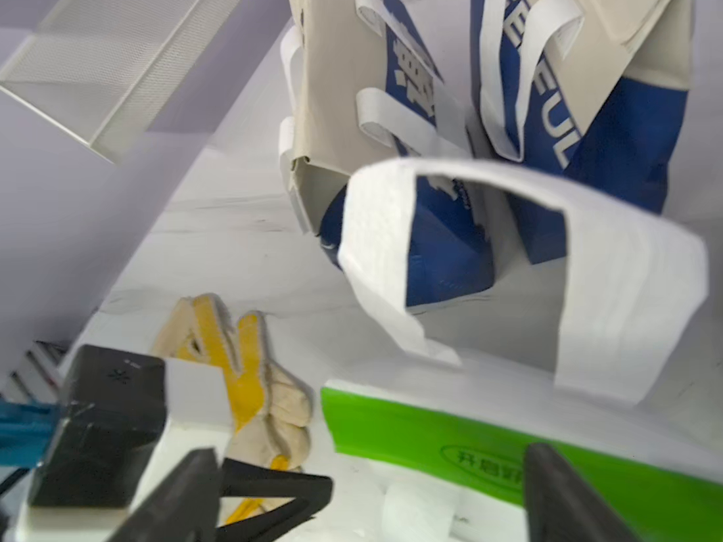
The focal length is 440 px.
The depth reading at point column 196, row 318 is 51.3 centimetres.
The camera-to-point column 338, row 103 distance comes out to 24.5 centimetres.
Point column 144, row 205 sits 64.3 centimetres from the camera.
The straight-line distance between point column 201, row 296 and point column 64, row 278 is 23.1 centimetres.
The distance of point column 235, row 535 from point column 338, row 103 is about 21.5 centimetres.
